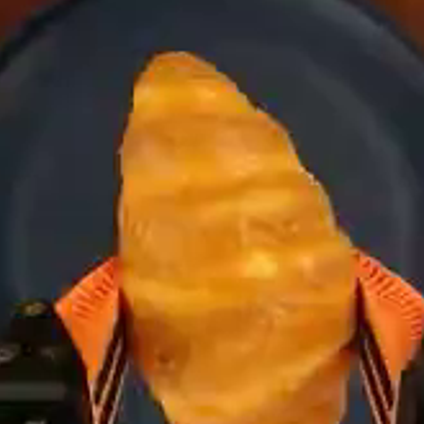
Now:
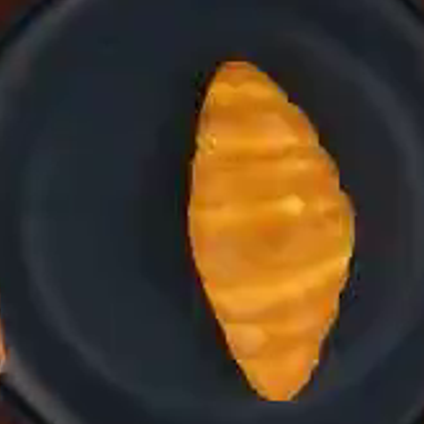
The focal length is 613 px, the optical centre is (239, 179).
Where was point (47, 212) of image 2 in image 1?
[35, 233]
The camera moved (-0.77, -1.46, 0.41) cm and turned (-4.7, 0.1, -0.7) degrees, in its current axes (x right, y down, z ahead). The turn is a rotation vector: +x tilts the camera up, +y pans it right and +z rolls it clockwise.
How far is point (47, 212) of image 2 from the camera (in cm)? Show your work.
Match in image 1: (35, 233)
Lens distortion: small
With the camera's turn undone = (35, 233) rotated by (4.7, -0.1, 0.7) degrees = (34, 180)
Shift in y = 180 − 212 = -32 px
Pixels from centre = 180 − 179 = 1 px
Depth = (focal length × move down − pixels from centre × move ahead) ÷ shift = (613 × (-1.46) − 1 × 0.41) ÷ (-32) = (-894.98 − 0.41) ÷ (-32) = -895.39 ÷ (-32) = 28.0 cm
